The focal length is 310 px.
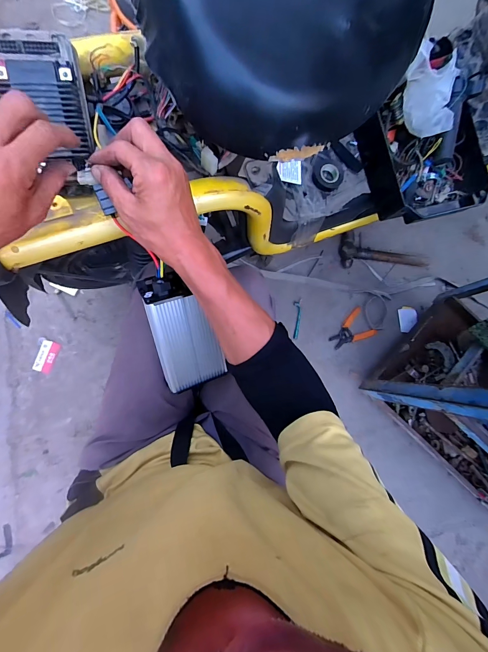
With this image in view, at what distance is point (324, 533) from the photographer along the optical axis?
0.891ft

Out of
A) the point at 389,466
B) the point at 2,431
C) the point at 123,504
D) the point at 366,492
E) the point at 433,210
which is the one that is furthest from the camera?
the point at 389,466

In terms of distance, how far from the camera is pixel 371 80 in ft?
1.03

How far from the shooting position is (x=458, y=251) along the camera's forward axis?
3.697 ft

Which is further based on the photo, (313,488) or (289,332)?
(289,332)

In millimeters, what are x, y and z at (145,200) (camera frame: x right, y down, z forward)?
(-95, -121, 299)

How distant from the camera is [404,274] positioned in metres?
1.04

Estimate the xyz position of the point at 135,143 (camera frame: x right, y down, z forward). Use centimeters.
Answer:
(-10.8, -18.1, 30.7)

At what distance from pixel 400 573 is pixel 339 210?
1.928ft

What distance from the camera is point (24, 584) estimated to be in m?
0.24

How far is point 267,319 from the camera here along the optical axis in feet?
1.19

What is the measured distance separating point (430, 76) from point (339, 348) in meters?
0.67

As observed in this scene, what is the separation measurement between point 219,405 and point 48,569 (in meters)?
0.34

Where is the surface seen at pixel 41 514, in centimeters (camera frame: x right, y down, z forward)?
(-55.1, 51.3, 84.2)

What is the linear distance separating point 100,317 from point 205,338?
1.957ft

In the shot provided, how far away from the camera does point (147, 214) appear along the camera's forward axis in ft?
1.00

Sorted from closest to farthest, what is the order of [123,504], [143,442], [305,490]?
[305,490] → [123,504] → [143,442]

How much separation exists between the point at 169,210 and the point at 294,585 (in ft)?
1.05

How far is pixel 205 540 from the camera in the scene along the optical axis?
0.792 feet

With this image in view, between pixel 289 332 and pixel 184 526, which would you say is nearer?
pixel 184 526

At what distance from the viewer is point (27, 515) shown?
830 mm

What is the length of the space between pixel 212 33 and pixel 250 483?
442mm

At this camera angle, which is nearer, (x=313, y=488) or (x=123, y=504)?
(x=313, y=488)
